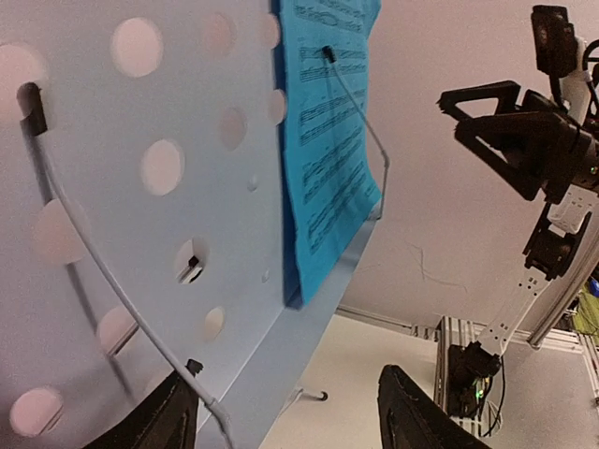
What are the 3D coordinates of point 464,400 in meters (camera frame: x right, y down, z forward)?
(0.381, 0.399, 0.551)

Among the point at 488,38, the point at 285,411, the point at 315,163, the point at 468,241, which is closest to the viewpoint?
the point at 315,163

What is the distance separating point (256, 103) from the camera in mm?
164

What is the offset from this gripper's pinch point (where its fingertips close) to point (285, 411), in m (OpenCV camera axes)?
(-0.010, 0.332, 0.469)

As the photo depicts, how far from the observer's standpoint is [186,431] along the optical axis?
8.0cm

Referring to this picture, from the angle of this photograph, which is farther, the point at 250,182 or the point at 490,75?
the point at 490,75

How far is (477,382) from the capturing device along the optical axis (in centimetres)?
56.1

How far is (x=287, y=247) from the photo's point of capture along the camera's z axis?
0.22 meters

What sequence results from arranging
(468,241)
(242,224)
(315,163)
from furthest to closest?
(468,241)
(315,163)
(242,224)

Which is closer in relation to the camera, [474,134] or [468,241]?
[474,134]

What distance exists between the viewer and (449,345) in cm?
69.6

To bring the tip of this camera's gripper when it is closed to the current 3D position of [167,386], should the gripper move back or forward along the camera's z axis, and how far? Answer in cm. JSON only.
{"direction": "back", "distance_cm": 1.8}

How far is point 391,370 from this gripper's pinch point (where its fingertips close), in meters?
0.03

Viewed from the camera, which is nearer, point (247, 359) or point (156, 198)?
point (156, 198)

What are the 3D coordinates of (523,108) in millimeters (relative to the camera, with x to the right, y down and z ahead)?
(205, -97, 219)

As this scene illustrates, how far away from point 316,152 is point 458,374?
0.62m

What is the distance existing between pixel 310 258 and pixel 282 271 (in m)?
0.03

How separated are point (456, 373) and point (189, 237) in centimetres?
69.8

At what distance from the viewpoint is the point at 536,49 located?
0.18m

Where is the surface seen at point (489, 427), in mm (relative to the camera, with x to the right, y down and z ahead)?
(432, 451, 497)

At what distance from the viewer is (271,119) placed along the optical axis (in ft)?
0.59

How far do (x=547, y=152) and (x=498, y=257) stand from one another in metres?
0.57

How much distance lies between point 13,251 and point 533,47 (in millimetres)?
710

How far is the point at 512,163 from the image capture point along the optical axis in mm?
230

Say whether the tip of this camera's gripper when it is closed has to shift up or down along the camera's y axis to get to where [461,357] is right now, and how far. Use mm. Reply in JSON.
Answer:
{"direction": "down", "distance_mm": 235}

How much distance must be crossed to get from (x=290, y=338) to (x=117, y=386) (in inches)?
5.31

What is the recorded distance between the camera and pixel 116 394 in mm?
100
